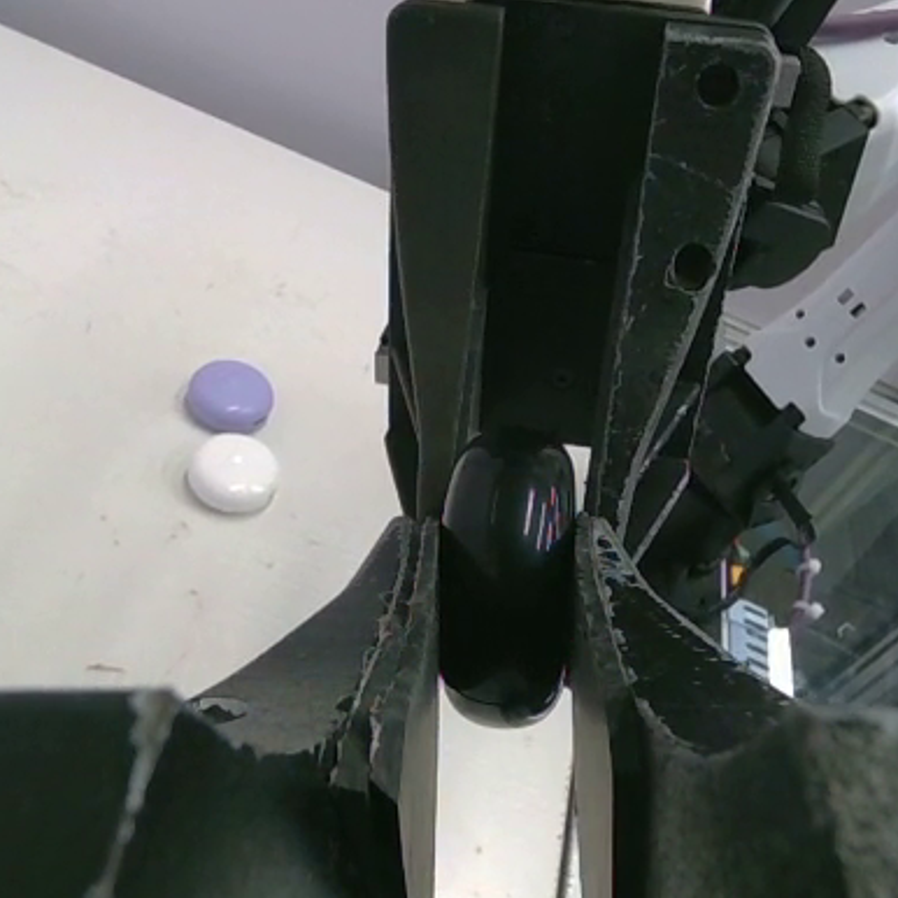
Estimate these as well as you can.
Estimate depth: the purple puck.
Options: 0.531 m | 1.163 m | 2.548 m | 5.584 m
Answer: 0.531 m
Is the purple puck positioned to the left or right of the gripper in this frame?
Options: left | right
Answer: left
